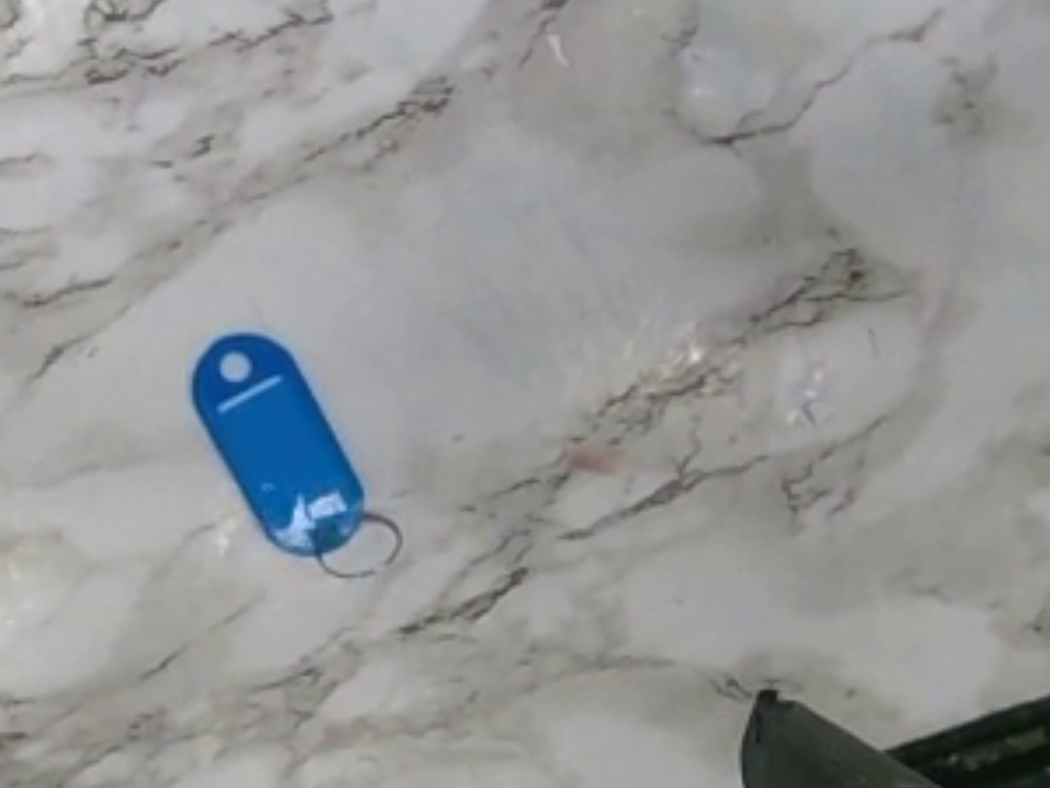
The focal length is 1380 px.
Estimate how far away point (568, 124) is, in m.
0.27
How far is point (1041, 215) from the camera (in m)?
0.29
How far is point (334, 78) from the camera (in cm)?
26.3
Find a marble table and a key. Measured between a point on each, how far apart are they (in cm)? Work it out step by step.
Marble table: pixel (862, 127), depth ~ 28.1 cm
Key: pixel (274, 443), depth ~ 28.1 cm
Difference across the image ~ 13.7 cm
Depth difference = 28.1 - 28.1 = 0.0 cm
Total distance = sqrt(difference across the image**2 + depth difference**2) = sqrt(13.7**2 + 0.0**2) = 13.7 cm
